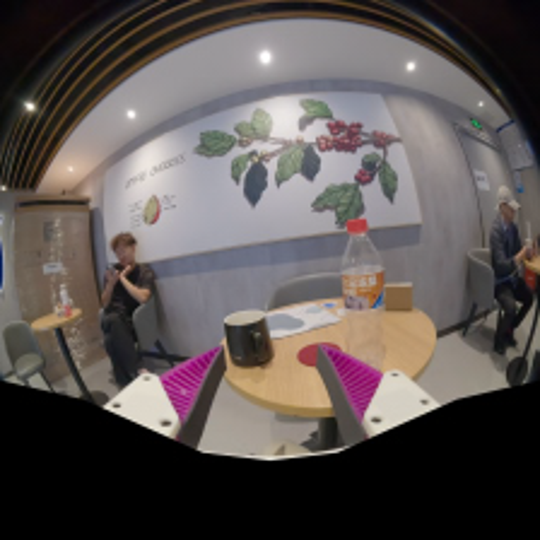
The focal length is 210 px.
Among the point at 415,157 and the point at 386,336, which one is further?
the point at 415,157

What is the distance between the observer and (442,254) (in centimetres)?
136.6

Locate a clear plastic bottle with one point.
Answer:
(362, 268)

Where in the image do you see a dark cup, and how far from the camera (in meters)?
(249, 338), 0.404 meters

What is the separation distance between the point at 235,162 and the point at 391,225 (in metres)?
1.298

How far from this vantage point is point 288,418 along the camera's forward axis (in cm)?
102.0

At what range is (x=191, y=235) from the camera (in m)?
1.635

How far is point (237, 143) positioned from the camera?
145.1 cm

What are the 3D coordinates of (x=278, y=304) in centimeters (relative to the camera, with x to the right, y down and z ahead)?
(4.9, 21.3, 124.9)

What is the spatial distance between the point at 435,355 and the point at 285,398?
177.1 centimetres

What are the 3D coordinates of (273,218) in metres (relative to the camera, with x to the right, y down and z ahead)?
(0.025, -0.373, 1.513)

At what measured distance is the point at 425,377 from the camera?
1.063 meters

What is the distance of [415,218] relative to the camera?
1.344 m

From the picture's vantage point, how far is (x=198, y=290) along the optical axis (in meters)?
1.727

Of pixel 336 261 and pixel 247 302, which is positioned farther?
pixel 247 302

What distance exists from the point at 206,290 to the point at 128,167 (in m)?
1.580

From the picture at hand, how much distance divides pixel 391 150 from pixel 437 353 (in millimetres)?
1749

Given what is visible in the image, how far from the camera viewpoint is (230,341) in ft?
1.376

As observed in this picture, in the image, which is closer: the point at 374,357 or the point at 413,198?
the point at 374,357

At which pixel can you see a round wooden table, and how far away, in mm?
(288,382), 340 mm
